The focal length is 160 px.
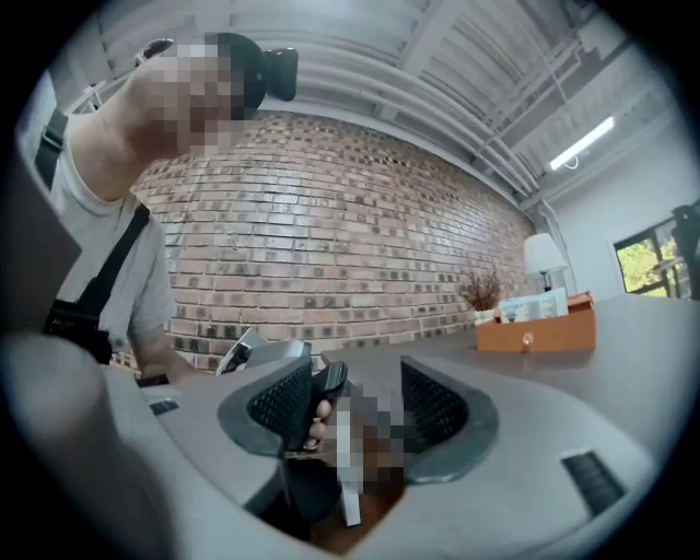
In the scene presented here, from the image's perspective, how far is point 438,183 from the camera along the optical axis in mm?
1146

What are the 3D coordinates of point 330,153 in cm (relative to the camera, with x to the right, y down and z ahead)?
(-13.1, -76.9, 87.5)

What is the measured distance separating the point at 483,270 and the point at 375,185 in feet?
3.191

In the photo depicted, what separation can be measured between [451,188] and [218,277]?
66.90 inches

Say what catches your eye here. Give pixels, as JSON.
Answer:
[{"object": "orange box", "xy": [535, 330]}]

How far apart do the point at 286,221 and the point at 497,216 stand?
2.080 m

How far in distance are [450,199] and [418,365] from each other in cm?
144.3

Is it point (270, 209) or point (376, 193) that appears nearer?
point (270, 209)

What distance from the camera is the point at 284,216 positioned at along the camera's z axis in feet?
2.220

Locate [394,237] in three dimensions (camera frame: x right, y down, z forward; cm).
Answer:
(21.7, -20.8, 82.4)

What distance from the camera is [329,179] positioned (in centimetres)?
80.9

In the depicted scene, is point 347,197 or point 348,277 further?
point 347,197

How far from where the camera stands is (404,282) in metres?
0.769

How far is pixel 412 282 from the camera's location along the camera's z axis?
786 mm

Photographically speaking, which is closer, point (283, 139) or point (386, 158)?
point (283, 139)

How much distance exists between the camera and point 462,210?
1.145 meters

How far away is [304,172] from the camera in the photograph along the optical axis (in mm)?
778

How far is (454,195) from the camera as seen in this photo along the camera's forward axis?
1.178 m
